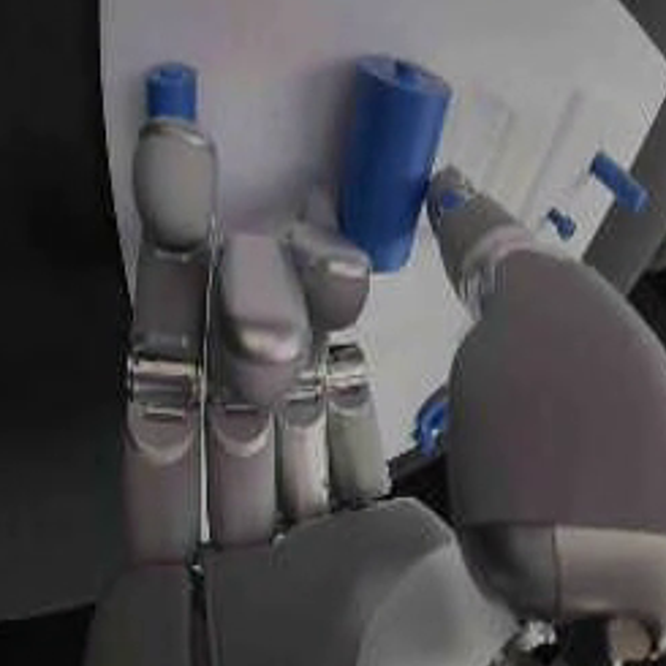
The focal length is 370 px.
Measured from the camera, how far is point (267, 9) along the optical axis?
9.1 centimetres

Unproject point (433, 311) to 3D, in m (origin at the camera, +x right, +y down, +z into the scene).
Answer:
(0.066, -0.011, 0.233)

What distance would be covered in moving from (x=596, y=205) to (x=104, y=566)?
1.602 ft

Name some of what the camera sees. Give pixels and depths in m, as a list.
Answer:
- blue cylinder [390,161]: 0.110 m
- smaller blue peg [172,88]: 0.082 m

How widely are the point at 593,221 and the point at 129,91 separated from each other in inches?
13.65

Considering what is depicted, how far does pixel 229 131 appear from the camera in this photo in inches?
4.39

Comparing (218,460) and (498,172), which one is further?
(498,172)

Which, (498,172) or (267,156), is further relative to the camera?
(498,172)

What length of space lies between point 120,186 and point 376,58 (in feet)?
0.304

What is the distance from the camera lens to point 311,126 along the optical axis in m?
0.122

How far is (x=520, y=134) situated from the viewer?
0.530 ft

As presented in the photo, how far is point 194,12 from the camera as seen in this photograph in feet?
0.277

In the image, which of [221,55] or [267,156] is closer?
[221,55]

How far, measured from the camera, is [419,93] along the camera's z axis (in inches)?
3.82

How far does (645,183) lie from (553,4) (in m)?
0.290

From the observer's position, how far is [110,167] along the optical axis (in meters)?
0.102

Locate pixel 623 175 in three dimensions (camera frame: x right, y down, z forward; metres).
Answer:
(0.188, -0.081, 0.179)

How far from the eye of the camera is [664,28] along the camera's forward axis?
0.153m
